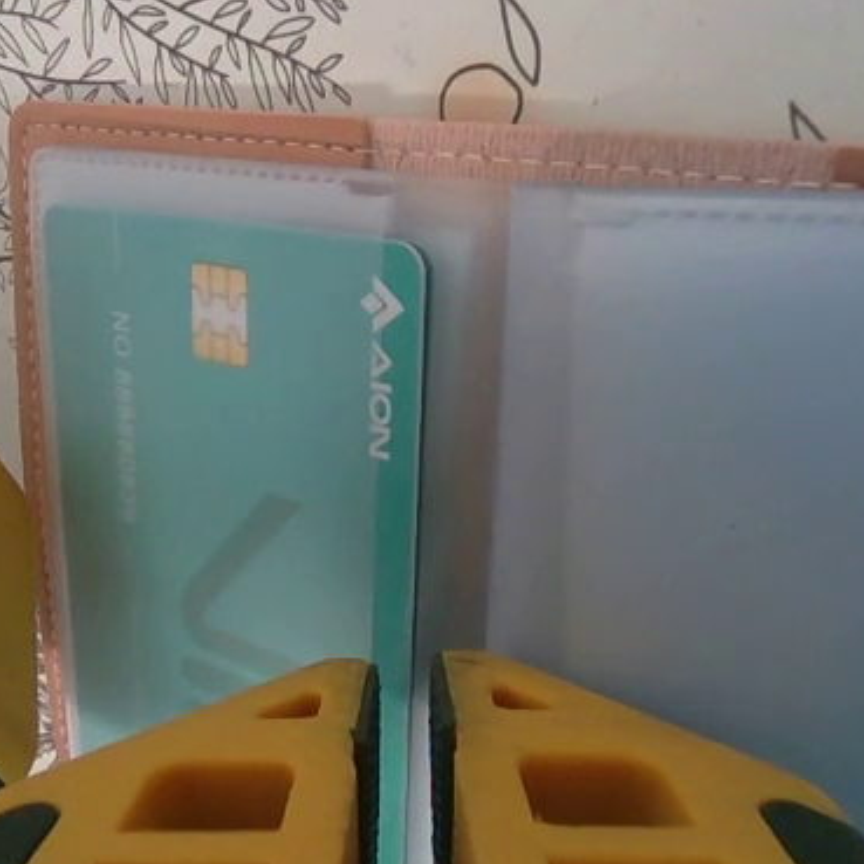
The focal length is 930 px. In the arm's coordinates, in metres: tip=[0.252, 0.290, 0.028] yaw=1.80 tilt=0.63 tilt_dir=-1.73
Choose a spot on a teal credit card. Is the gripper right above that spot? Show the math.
Teal credit card: pixel (235, 366)
Where the gripper would land: (440, 672)
Error right in the image ≈ -0.026 m
Error up in the image ≈ 0.031 m
Image right, in the arm's axes = (cos(yaw), sin(yaw)) = (cos(1.80), sin(1.80)) = (-0.227, 0.974)
Image up, in the arm's axes = (-sin(yaw), cos(yaw)) = (-0.974, -0.227)
Move = error right · image right + error up · image up = -0.026 · (-0.227, 0.974) + 0.031 · (-0.974, -0.227) = (-0.024, -0.032) m
New position = tip + move = (0.252, 0.290) + (-0.024, -0.032) = (0.228, 0.258) m
Length of the move = √((-0.024)² + (-0.032)²) = 0.040 m
Lined up (within 0.02 m)? 0.040 ≥ 0.02, so no
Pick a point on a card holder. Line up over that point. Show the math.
Card holder: pixel (785, 415)
Where the gripper would land: (440, 672)
Error right in the image ≈ 0.031 m
Error up in the image ≈ 0.033 m
Image right, in the arm's axes = (cos(yaw), sin(yaw)) = (cos(1.80), sin(1.80)) = (-0.227, 0.974)
Image up, in the arm's axes = (-sin(yaw), cos(yaw)) = (-0.974, -0.227)
Move = error right · image right + error up · image up = 0.031 · (-0.227, 0.974) + 0.033 · (-0.974, -0.227) = (-0.039, 0.023) m
New position = tip + move = (0.252, 0.290) + (-0.039, 0.023) = (0.213, 0.313) m
Length of the move = √((-0.039)² + 0.023²) = 0.045 m
Lined up to begin with (within 0.02 m)? 0.045 ≥ 0.02, so no
